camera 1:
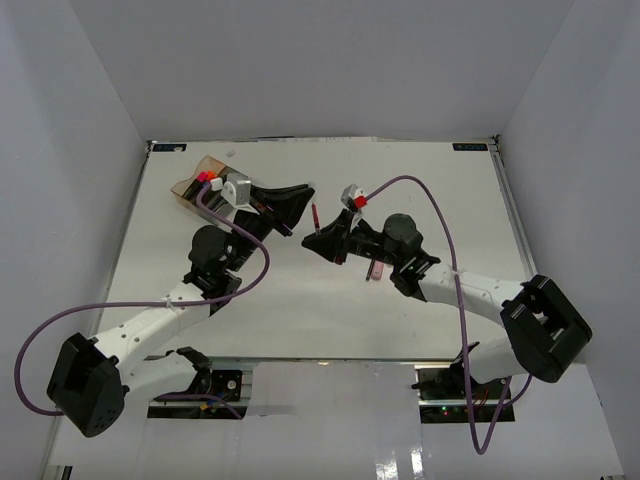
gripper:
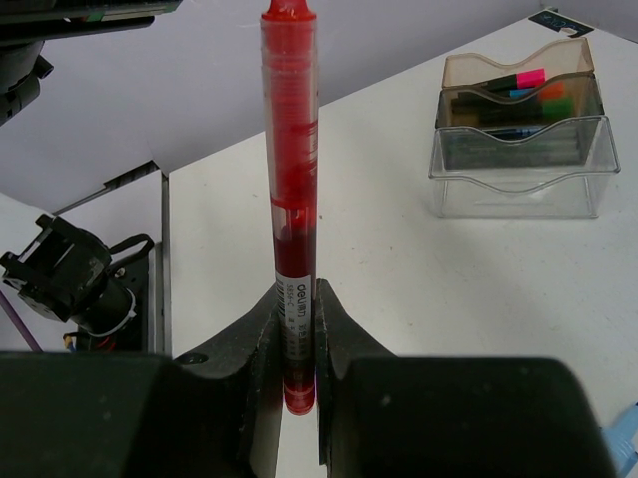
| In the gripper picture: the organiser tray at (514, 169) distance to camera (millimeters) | 448 |
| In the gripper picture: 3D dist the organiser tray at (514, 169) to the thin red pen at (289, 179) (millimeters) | 443 |
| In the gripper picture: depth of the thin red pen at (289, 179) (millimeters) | 76 |
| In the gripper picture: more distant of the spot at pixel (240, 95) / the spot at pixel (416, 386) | spot at pixel (240, 95) |
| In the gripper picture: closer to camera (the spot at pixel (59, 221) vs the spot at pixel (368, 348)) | spot at pixel (368, 348) |
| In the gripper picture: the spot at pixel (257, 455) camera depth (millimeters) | 74 |
